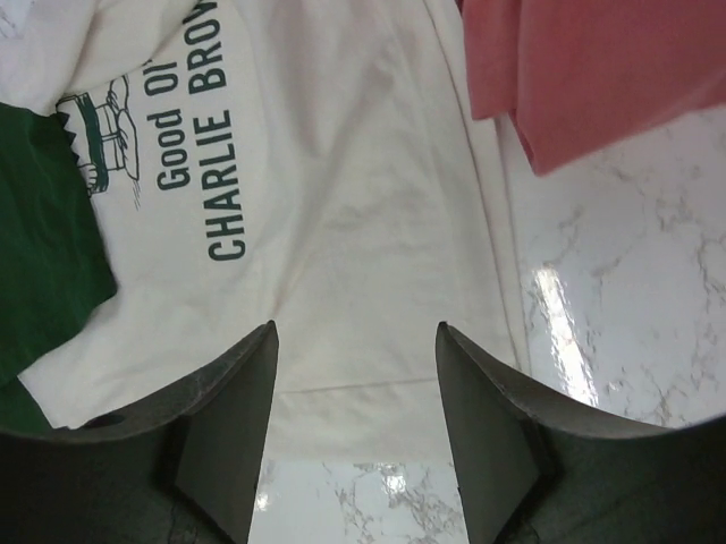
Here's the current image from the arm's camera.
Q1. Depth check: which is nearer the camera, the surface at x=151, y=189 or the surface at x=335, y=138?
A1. I'd say the surface at x=335, y=138.

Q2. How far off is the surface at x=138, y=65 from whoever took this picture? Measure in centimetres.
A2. 32.9 cm from the camera.

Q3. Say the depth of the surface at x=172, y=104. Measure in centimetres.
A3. The camera is 32.2 cm from the surface at x=172, y=104.

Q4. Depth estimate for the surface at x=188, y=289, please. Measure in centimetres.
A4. It's roughly 32.2 cm from the lens.

